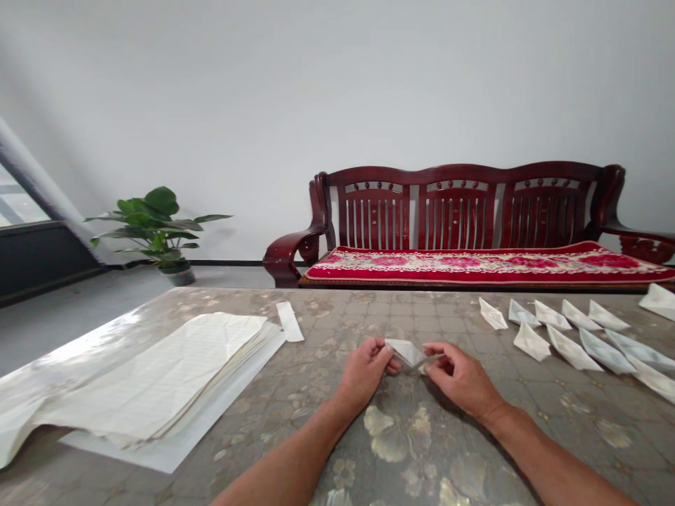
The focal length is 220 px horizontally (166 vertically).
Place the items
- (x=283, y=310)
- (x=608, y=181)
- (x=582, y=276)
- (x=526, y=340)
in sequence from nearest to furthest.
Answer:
1. (x=526, y=340)
2. (x=283, y=310)
3. (x=582, y=276)
4. (x=608, y=181)

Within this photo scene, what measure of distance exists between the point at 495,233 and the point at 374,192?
0.81m

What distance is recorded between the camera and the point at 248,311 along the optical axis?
640 mm

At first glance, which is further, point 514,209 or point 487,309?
point 514,209

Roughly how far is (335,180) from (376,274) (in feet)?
2.88

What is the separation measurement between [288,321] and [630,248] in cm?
162.0

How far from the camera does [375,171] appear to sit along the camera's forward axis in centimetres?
129.7

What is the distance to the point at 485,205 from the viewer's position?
1164mm

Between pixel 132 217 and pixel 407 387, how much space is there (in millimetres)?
2070

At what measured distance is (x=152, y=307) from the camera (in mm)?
760

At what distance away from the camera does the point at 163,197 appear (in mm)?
1670

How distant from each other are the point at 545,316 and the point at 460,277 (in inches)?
17.34

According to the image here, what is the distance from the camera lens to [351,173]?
1360 mm

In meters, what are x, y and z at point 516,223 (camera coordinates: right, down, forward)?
(1.047, -0.230, 1.111)

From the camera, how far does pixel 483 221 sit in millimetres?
1181

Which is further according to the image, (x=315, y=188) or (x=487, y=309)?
(x=315, y=188)

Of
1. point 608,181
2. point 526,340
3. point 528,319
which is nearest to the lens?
point 526,340

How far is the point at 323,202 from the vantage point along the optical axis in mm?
1389

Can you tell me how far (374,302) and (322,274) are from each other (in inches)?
18.90

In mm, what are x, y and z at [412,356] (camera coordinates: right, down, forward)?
(119, 221, 341)

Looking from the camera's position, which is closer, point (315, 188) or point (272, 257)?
point (272, 257)

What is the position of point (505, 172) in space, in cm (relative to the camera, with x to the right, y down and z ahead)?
(94.3, -61.2, 107.4)

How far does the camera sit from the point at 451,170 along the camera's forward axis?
1.15 meters
